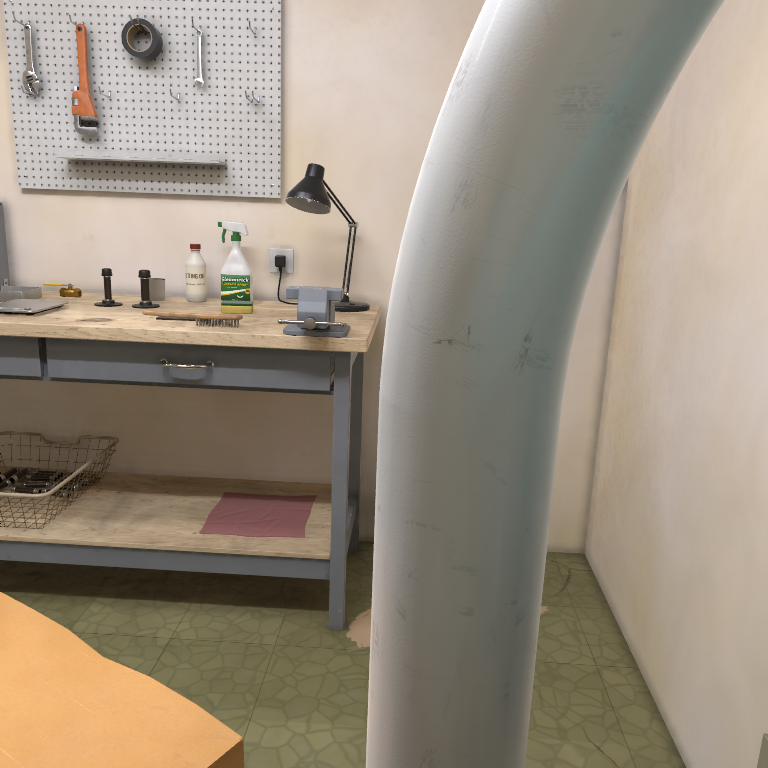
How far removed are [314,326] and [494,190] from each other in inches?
64.13

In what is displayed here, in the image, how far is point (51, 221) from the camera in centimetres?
246.3

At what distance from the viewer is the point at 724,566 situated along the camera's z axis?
1500mm

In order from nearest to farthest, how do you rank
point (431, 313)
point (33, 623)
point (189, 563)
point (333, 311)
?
point (431, 313), point (33, 623), point (333, 311), point (189, 563)

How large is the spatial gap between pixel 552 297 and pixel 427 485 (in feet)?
0.20

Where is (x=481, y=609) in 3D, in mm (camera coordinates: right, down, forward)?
(29, 66, 207)

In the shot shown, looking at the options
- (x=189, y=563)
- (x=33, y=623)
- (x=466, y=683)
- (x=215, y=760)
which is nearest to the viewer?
(x=466, y=683)

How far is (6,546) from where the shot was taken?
2.12 m

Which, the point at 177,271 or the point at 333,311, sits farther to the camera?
the point at 177,271

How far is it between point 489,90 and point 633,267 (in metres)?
2.21

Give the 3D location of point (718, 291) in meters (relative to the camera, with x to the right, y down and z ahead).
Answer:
(0.753, -0.208, 1.596)

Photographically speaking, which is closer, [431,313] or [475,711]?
[431,313]

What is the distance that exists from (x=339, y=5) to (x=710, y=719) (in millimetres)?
2226

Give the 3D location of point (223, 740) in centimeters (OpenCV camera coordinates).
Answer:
(-13.9, 30.9, 61.4)

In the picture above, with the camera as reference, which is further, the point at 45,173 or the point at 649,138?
the point at 45,173

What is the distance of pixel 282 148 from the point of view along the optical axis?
2366mm

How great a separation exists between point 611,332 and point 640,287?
12.39 inches

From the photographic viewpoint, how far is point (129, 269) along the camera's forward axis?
2490mm

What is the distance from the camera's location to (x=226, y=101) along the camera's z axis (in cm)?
231.7

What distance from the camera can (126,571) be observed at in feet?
7.91

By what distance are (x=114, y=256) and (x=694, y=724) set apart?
2229mm

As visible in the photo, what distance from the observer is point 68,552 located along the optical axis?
211.4 cm

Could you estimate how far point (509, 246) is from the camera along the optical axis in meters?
0.18
